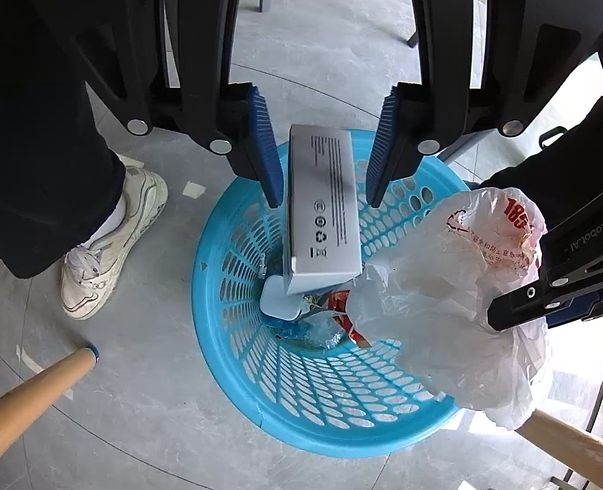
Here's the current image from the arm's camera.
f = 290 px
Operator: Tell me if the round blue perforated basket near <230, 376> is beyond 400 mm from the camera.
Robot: No
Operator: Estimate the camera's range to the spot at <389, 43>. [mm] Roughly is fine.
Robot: 570 mm
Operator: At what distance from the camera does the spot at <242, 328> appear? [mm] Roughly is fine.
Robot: 271 mm
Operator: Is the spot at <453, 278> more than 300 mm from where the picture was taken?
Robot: No
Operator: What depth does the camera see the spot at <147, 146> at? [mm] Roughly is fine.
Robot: 449 mm
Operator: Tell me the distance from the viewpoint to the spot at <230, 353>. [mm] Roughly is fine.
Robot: 196 mm
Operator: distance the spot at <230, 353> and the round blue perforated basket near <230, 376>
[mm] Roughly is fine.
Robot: 22 mm
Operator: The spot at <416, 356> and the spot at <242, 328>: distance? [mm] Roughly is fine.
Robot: 171 mm
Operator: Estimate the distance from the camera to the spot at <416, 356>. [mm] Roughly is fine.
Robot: 161 mm
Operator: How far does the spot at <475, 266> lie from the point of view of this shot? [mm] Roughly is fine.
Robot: 141 mm
